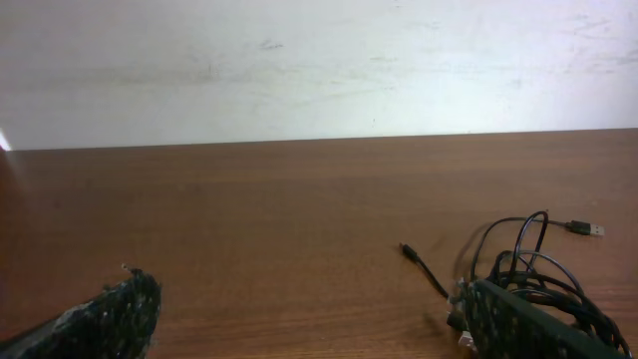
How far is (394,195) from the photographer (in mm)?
452

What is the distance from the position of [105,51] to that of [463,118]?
25.62 inches

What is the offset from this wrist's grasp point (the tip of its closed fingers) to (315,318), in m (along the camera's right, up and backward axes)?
(-0.003, -0.088, -0.188)

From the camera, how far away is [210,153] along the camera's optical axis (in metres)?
0.58

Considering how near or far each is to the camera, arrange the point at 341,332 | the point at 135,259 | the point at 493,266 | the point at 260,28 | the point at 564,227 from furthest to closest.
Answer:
the point at 260,28, the point at 564,227, the point at 135,259, the point at 493,266, the point at 341,332

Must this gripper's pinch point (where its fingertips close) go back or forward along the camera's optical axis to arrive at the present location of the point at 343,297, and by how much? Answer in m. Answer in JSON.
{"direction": "forward", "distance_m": 0.207}

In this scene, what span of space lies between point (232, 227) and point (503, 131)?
558 millimetres

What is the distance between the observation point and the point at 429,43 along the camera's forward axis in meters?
0.55

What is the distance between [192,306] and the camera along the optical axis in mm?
295

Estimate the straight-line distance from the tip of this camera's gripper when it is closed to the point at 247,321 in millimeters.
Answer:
216

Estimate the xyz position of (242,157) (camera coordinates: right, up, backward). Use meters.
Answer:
(-0.135, 0.040, -0.565)

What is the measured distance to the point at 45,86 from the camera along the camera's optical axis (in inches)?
22.01

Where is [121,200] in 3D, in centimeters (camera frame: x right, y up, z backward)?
(-27.8, -2.9, -44.9)

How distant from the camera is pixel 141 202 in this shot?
0.45 meters

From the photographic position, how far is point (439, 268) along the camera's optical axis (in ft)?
1.09

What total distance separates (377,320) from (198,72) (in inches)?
19.37

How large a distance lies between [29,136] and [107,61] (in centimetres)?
22.6

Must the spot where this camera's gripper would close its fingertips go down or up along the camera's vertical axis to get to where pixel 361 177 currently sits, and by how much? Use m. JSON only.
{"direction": "up", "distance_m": 0.038}

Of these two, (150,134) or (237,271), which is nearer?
(237,271)

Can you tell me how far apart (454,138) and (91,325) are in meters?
0.65

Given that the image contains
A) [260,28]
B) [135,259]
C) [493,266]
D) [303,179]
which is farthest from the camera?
[260,28]

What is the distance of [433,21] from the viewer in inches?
21.11

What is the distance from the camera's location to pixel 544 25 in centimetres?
54.7

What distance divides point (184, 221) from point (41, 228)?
17.6cm

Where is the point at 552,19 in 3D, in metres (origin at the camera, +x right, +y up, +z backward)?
(0.394, 0.272, -0.543)

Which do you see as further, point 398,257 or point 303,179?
point 303,179

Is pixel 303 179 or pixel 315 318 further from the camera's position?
pixel 303 179
